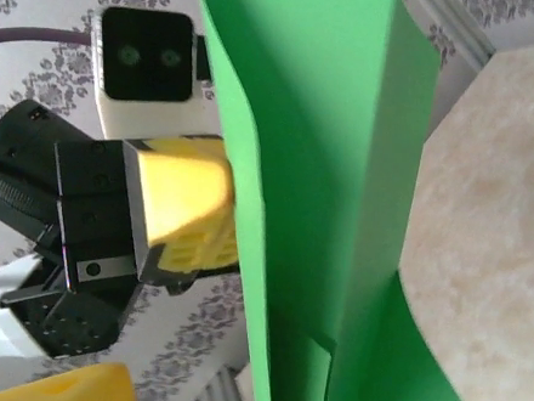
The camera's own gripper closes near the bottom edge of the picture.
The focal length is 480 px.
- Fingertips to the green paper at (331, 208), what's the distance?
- Roughly 50 millimeters
